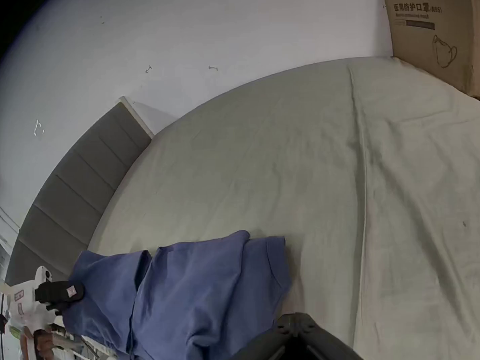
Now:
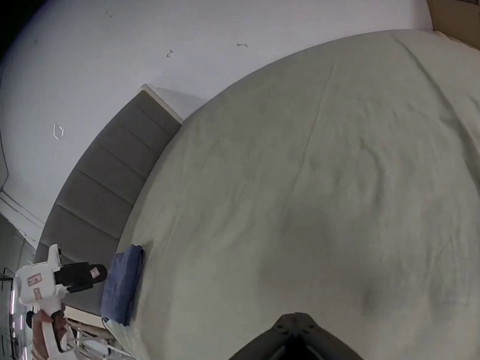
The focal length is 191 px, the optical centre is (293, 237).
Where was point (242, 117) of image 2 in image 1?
[198, 141]
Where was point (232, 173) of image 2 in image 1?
[181, 191]
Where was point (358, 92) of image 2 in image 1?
[288, 122]
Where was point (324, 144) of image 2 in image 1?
[248, 169]
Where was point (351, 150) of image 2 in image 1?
[264, 174]
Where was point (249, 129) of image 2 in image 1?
[200, 154]
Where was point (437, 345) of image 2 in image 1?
hidden
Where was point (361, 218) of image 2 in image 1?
[257, 227]
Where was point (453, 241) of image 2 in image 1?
[324, 242]
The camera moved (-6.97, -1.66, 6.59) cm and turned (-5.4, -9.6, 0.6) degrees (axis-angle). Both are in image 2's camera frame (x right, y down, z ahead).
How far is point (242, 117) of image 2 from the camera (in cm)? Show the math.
Same point in image 1: (198, 141)
Lens distortion: too large to triangulate
Depth by eye ≈ 41.6 cm
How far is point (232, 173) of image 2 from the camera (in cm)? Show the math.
Same point in image 1: (181, 191)
Lens distortion: too large to triangulate
Depth by eye ≈ 30.8 cm
